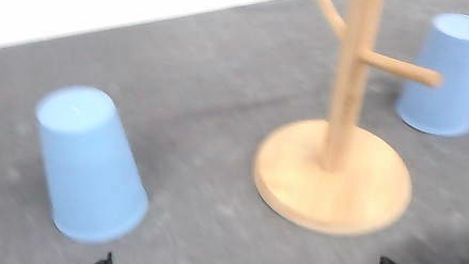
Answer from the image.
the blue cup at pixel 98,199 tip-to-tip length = 131 mm.
